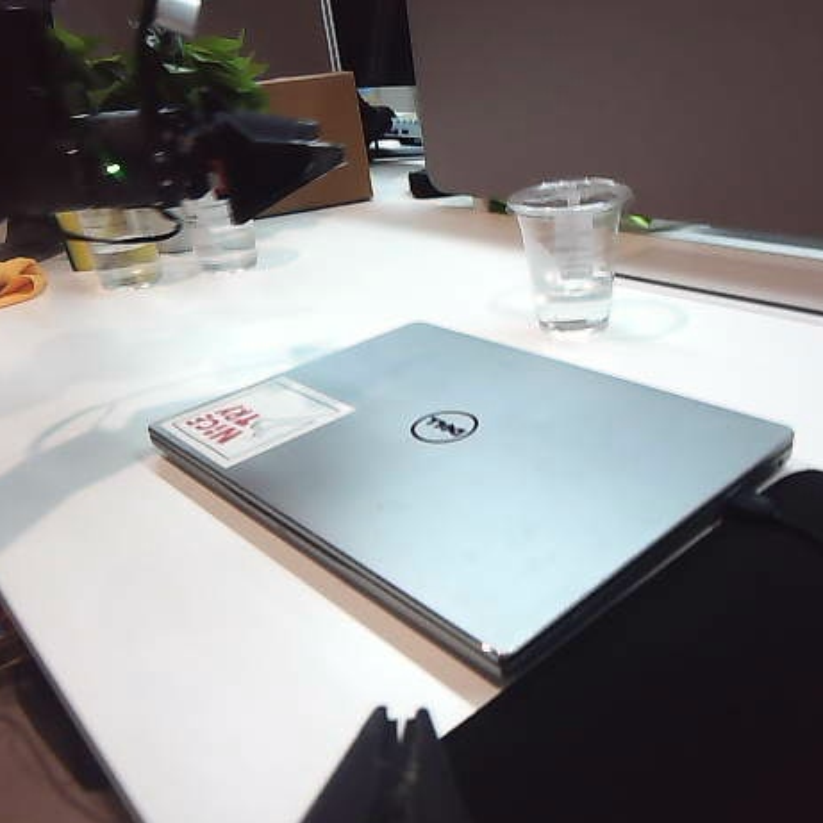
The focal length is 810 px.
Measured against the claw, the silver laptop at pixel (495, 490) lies right.
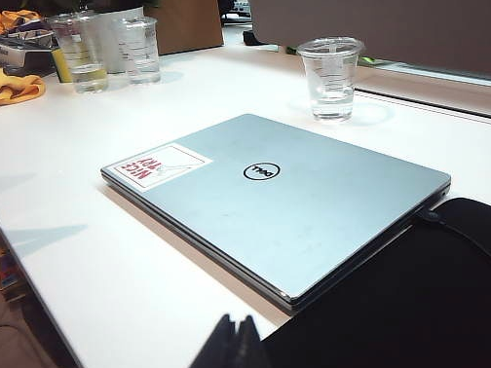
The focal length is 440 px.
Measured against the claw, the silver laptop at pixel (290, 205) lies right.
